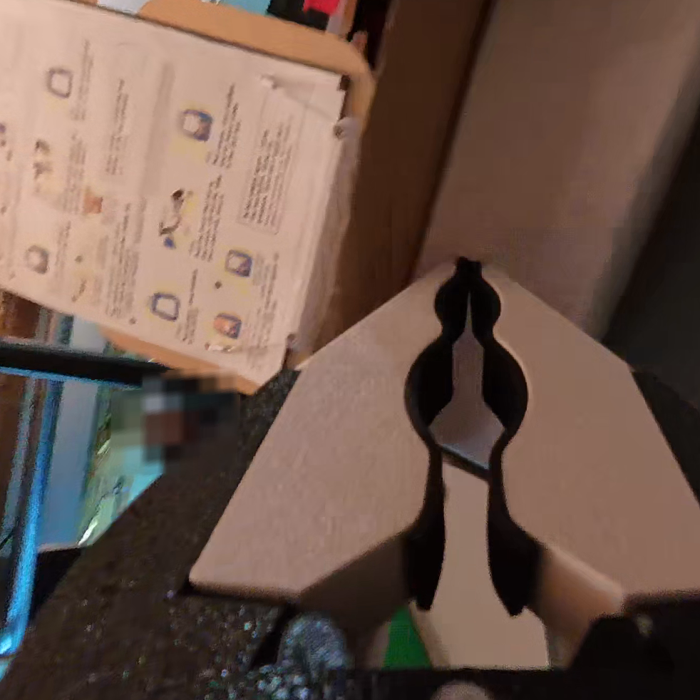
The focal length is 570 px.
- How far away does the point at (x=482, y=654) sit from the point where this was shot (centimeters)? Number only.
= 30.4
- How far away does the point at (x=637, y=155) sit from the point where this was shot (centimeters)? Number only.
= 11.6
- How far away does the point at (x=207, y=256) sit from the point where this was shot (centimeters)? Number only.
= 58.0
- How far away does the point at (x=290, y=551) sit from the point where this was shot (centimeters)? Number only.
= 7.2
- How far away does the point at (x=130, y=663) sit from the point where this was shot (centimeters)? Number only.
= 6.5
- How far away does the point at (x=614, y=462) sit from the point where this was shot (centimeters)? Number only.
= 7.5
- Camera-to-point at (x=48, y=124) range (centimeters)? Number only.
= 62.2
